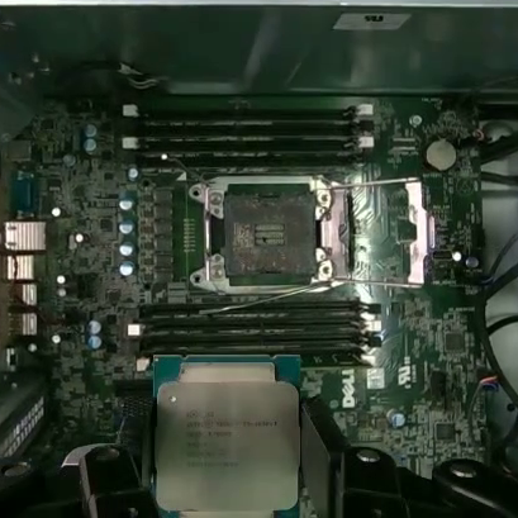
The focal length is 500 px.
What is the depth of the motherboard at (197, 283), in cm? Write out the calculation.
Actual size ≈ 29.7 cm
Edge pixels: (4, 281), (472, 287)
Size in the image = √((472 − 4)² + (287 − 281)²) = 468 px
Depth = focal length × actual size / size in the image = 500 × 29.7 / 468 = 31.7 cm
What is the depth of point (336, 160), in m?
0.326
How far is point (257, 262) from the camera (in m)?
0.322
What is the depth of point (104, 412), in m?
0.319
